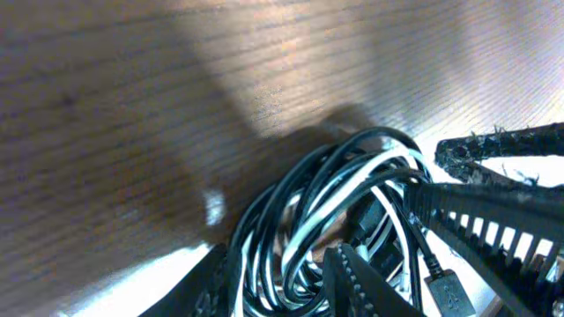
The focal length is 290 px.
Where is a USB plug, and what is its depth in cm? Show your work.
Location: (449, 289)
Endpoints: (436, 303), (464, 289)
Span in the image = √((464 − 436)² + (303 − 289)²) = 31 px
Actual span ≈ 1.4 cm
Distance = focal length × actual span ÷ span in the image = 290 × 1.4 ÷ 31 = 13.1 cm
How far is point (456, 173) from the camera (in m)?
0.154
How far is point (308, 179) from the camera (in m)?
0.116
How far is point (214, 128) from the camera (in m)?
0.099
